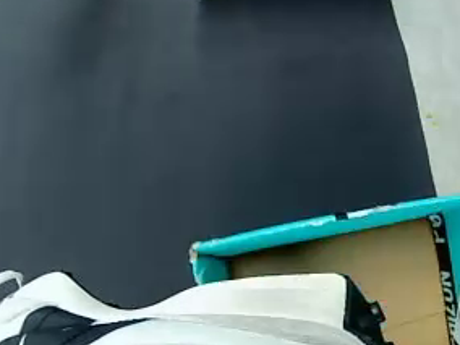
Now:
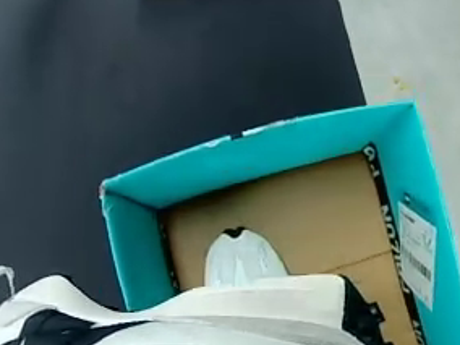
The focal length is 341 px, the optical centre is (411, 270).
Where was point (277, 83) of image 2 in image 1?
[346, 136]
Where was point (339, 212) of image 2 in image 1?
[400, 274]
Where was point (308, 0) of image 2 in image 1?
[376, 47]
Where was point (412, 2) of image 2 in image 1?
[448, 34]
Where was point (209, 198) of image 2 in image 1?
[276, 250]
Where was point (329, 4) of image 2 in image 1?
[397, 53]
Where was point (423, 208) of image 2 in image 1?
out of view
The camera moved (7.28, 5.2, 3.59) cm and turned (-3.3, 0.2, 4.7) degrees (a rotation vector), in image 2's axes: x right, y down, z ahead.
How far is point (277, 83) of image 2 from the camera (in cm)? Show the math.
Match in image 1: (346, 136)
Lens distortion: too large to triangulate
Depth ≈ 37.3 cm
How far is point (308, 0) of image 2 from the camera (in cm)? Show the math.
Match in image 1: (376, 47)
Lens distortion: too large to triangulate
Depth ≈ 37.5 cm
